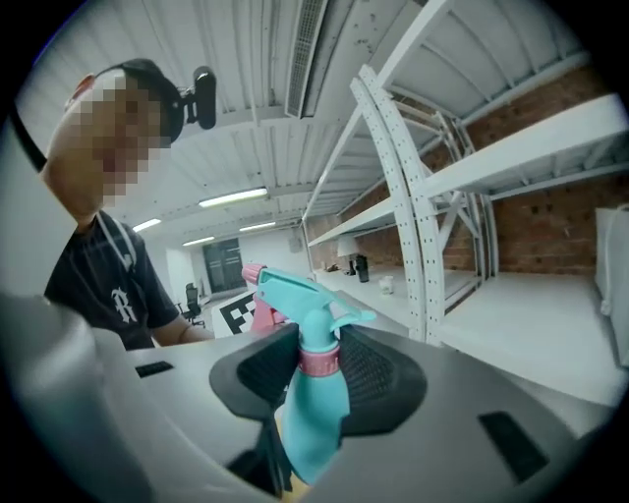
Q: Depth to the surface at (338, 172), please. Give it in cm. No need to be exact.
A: 102
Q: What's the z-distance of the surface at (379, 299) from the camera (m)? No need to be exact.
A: 0.70
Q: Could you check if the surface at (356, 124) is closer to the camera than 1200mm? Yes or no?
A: yes
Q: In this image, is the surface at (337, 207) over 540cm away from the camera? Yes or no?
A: no
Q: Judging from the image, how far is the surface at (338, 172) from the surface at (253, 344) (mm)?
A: 1168
